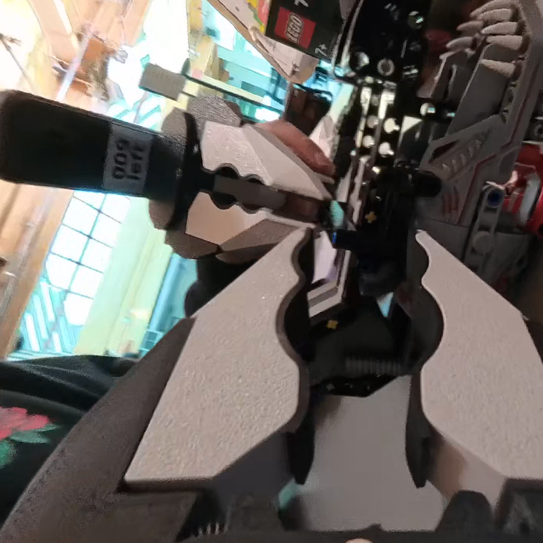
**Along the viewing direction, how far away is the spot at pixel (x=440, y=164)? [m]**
0.13

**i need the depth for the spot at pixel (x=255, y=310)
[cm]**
10

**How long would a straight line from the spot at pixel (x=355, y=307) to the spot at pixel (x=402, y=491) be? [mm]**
116

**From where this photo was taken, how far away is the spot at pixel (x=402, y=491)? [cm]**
21

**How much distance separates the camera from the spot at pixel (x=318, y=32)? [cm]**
34

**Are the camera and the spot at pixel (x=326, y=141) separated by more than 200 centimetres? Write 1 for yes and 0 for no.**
0

